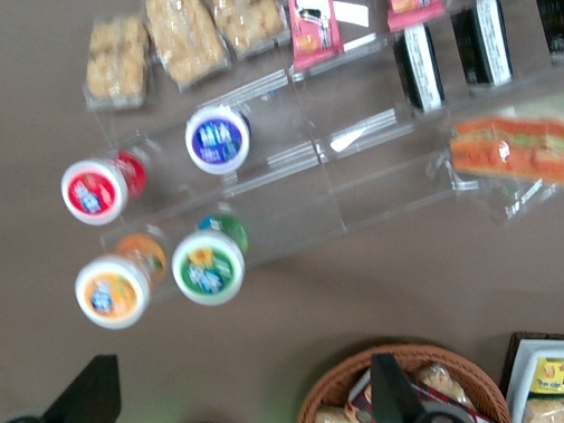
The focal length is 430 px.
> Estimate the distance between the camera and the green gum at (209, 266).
33.9 centimeters.
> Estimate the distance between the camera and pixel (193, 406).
64.7 centimeters.
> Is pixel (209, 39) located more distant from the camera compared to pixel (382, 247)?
No.
